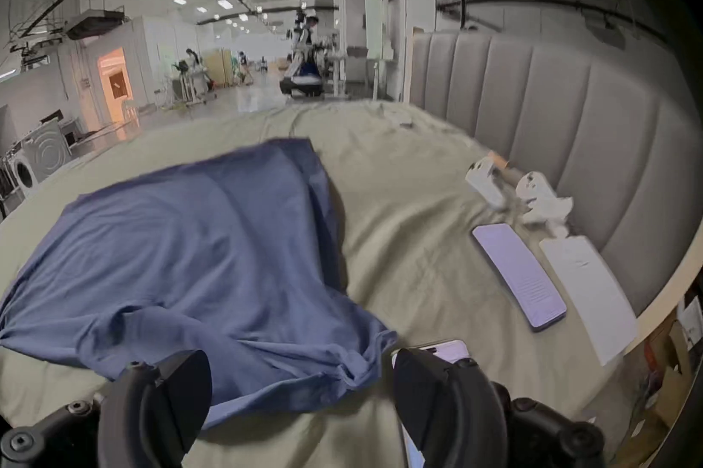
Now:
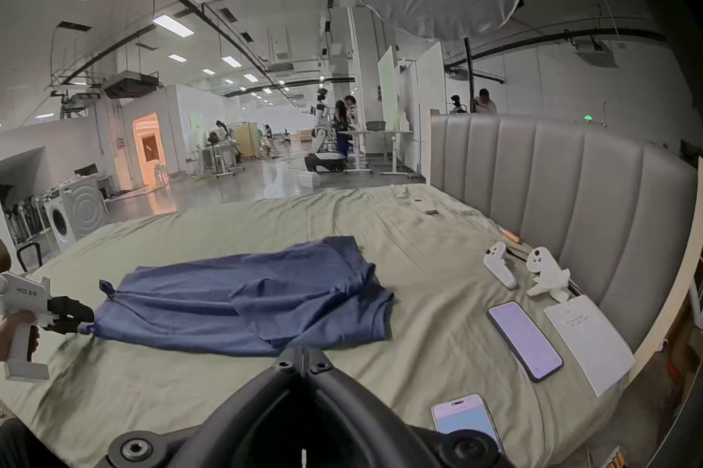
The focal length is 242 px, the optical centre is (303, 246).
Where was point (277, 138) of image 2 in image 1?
[252, 65]
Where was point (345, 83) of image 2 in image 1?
[328, 11]
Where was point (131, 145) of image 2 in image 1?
[97, 84]
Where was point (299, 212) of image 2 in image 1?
[257, 122]
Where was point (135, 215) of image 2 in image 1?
[102, 154]
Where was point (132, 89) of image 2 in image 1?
[96, 27]
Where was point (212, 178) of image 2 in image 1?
[182, 107]
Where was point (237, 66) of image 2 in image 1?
out of view
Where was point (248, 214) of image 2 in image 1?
[202, 129]
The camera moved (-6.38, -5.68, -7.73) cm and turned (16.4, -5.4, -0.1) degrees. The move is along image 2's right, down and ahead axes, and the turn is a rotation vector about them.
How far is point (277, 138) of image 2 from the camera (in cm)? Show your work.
In image 1: (252, 65)
Lens distortion: too large to triangulate
Estimated depth ≈ 692.4 cm
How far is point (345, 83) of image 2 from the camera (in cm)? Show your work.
In image 1: (328, 11)
Lens distortion: too large to triangulate
Estimated depth ≈ 619.9 cm
